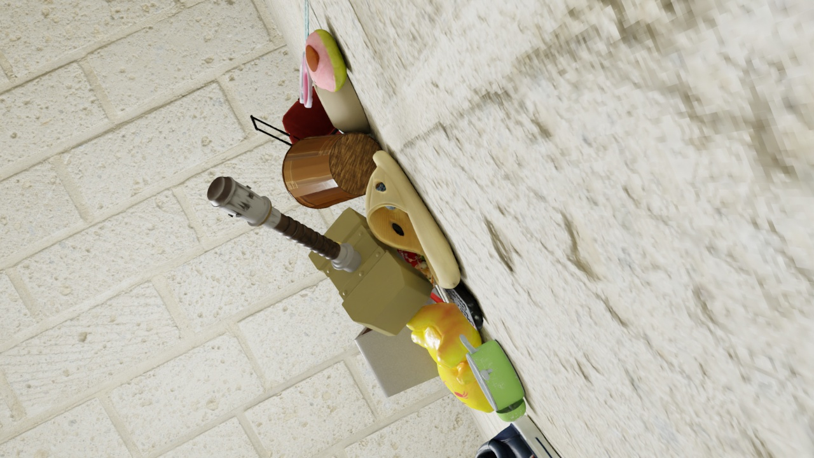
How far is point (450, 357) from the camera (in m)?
0.845
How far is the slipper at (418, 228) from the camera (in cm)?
80.4
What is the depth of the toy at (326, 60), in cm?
85.6
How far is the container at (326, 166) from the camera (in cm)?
98.5
